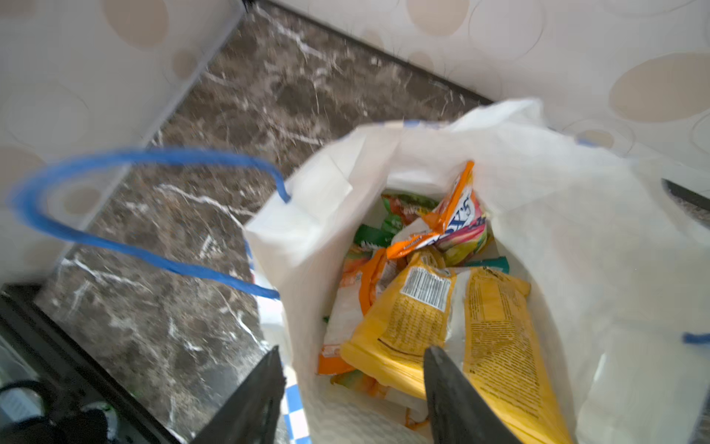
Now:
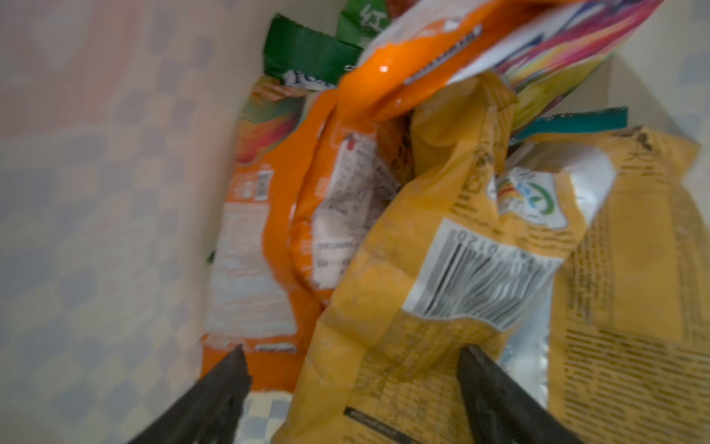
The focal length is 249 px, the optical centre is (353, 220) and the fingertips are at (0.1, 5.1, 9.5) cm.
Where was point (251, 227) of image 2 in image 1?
[353, 291]
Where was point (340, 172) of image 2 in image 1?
[385, 271]
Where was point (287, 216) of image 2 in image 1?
[368, 283]
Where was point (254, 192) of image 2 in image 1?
[354, 281]
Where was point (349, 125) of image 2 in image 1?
[388, 258]
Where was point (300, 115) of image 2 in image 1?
[371, 256]
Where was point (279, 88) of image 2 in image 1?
[360, 248]
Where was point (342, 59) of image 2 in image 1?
[383, 236]
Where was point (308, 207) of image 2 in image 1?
[374, 280]
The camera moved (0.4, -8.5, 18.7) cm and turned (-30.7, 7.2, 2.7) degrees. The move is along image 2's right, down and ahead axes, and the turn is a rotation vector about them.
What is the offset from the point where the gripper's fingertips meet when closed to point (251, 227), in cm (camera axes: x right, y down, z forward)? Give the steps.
Match in image 1: (353, 291)
Lens distortion: small, but non-square pixels can throw off triangulation
Estimated depth ≈ 10.4 cm
Right of the camera = (x - centre x) * depth / focal length = (251 - 353) * 10.4 / 249 = -4.3 cm
Down from the camera = (y - centre y) * depth / focal length = (227 - 220) * 10.4 / 249 = 0.3 cm
From the fingertips = (right, down, depth) - fingertips = (-4.3, 0.3, 10.4) - (0.1, 5.1, 9.5) = (-4.4, -4.8, 0.9) cm
Would closing now pinch that exact spot? no
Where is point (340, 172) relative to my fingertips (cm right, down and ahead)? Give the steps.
Match in image 1: (385, 271)
Lens distortion: small, but non-square pixels can throw off triangulation
Estimated depth ≈ 9.5 cm
Right of the camera = (x - centre x) * depth / focal length = (340 - 353) * 9.5 / 249 = -0.5 cm
Down from the camera = (y - centre y) * depth / focal length = (172 - 220) * 9.5 / 249 = -1.8 cm
From the fingertips = (right, down, depth) - fingertips = (-0.5, -1.8, 9.5) - (0.1, 5.1, 9.5) = (-0.6, -6.9, 0.0) cm
Would closing now pinch that exact spot? no
